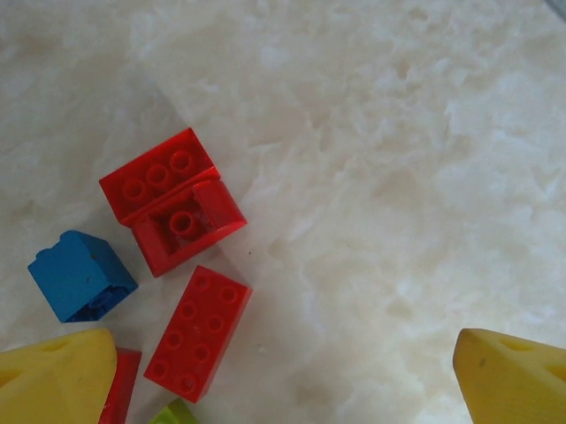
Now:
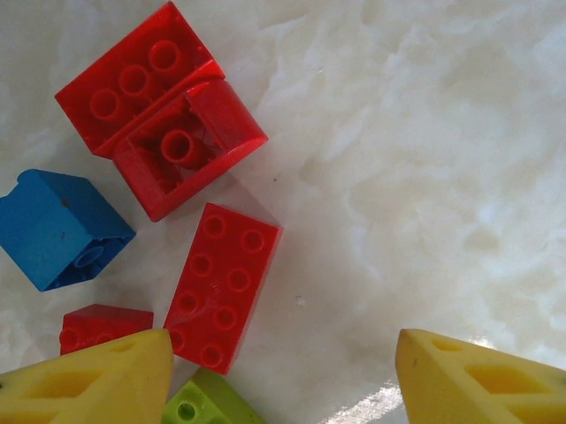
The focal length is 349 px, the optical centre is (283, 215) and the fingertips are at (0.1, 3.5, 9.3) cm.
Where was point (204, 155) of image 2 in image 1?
[200, 231]
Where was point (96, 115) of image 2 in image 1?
[126, 196]
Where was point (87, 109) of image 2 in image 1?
[120, 192]
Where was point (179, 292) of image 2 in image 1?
[168, 331]
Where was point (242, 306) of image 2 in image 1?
[215, 344]
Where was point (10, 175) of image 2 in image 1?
[48, 233]
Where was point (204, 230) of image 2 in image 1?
[193, 284]
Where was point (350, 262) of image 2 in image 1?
[301, 320]
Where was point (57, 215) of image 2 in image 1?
[86, 264]
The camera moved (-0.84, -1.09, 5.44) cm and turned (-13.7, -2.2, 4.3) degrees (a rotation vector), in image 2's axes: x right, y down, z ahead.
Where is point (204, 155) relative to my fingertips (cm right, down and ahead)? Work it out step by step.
Match in image 1: (200, 231)
Lens distortion: small
Corrected for the turn = (200, 231) rotated by (13.7, 2.2, -4.3) degrees = (211, 153)
Shift in x = 211 - 204 = 7 px, too small to triangulate
Depth by eye ≈ 14.0 cm
Right of the camera = (x - centre x) * depth / focal length = (204 - 283) * 14.0 / 349 = -3.2 cm
Down from the camera = (y - centre y) * depth / focal length = (155 - 215) * 14.0 / 349 = -2.4 cm
From the fingertips = (right, down, depth) - fingertips = (-3.2, -2.4, 14.0) - (0.1, 3.5, 9.3) = (-3.3, -5.9, 4.7) cm
Between the fingers? no
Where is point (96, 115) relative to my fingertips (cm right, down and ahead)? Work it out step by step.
Match in image 1: (126, 196)
Lens distortion: small
Corrected for the turn = (126, 196) rotated by (13.7, 2.2, -4.3) degrees = (132, 123)
Shift in x = 132 - 96 = 36 px
Pixels from centre = 132 - 283 = -151 px
Depth = (focal length * move right - pixels from centre * move ahead) / shift = (349 * (-0.84) - (-151) * 5.44) / 36 = (-293.16 - (-821.44)) / 36 = 528.28 / 36 = 14.7 cm
Right of the camera = (x - centre x) * depth / focal length = (96 - 283) * 14.7 / 349 = -7.9 cm
Down from the camera = (y - centre y) * depth / focal length = (115 - 215) * 14.7 / 349 = -4.2 cm
From the fingertips = (right, down, depth) - fingertips = (-7.9, -4.2, 14.7) - (0.1, 3.5, 9.3) = (-8.0, -7.7, 5.4) cm
Between the fingers? no
